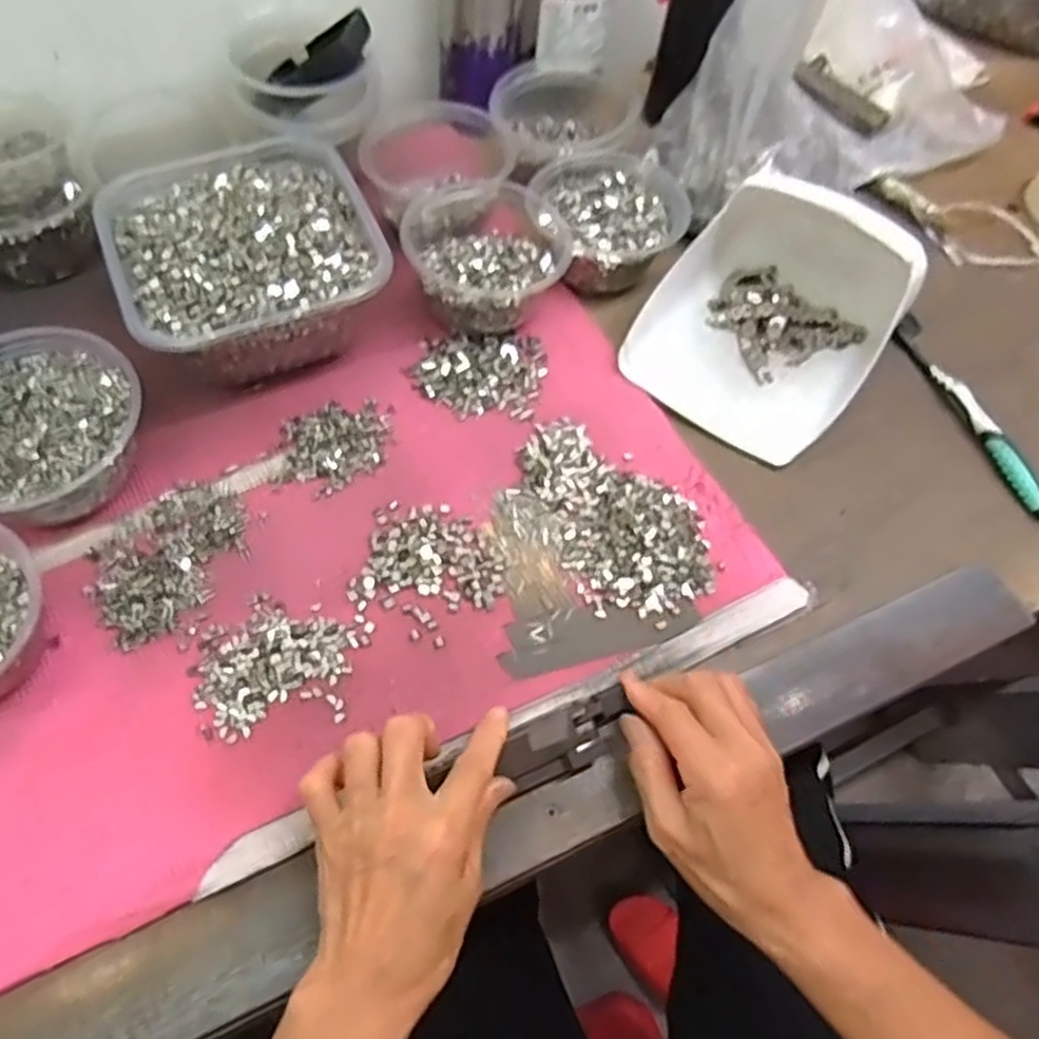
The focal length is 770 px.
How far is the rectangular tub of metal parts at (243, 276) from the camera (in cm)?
54.5
